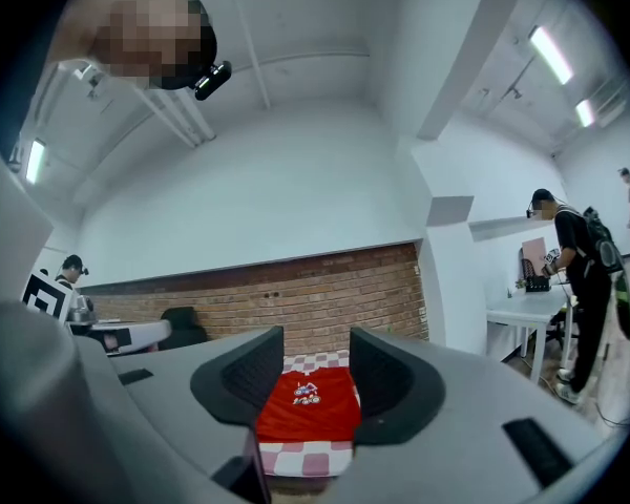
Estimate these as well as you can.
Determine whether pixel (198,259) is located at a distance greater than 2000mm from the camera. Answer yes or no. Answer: no
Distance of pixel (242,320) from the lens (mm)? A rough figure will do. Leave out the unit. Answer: 1047
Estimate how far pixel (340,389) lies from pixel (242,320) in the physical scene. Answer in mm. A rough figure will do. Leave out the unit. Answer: 812
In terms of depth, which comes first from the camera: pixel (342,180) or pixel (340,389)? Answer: pixel (340,389)
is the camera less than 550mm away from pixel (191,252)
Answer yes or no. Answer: no
